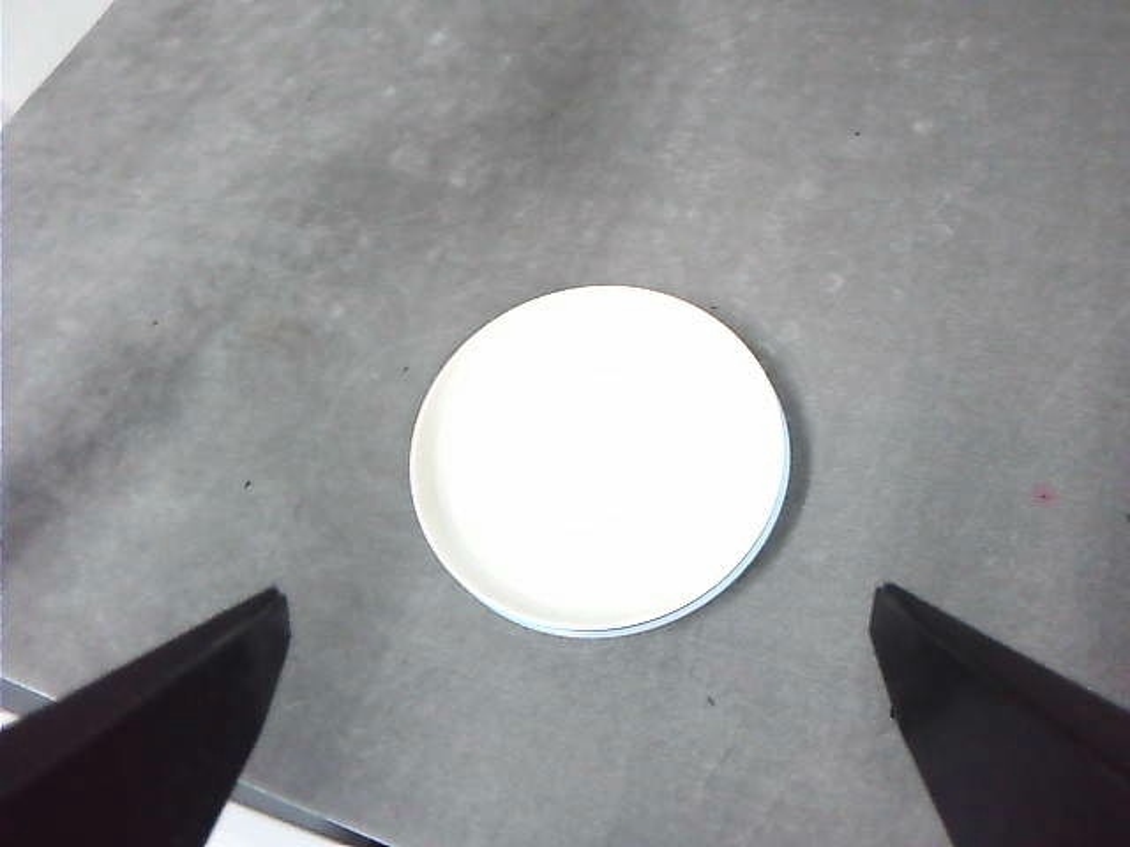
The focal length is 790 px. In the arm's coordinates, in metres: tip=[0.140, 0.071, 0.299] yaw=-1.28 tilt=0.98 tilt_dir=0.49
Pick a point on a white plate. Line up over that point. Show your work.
White plate: pixel (599, 457)
Going straight down, the gripper lands at: (754, 829)
Error right in the picture ≈ -0.065 m
Error up in the picture ≈ 0.187 m
Picture right, in the arm's axes = (cos(yaw), sin(yaw)) = (cos(-1.28), sin(-1.28)) = (0.287, -0.958)
Picture up, in the arm's axes = (-sin(yaw), cos(yaw)) = (0.958, 0.287)
Move = error right × picture right + error up × picture up = -0.065 × (0.287, -0.958) + 0.187 × (0.958, 0.287) = (0.160, 0.116) m
Target = tip + move = (0.140, 0.071) + (0.160, 0.116) = (0.300, 0.187) m
Length of the move = √(0.160² + 0.116²) = 0.198 m
Lined up already (within 0.02 m)? 0.198 ≥ 0.02, so no
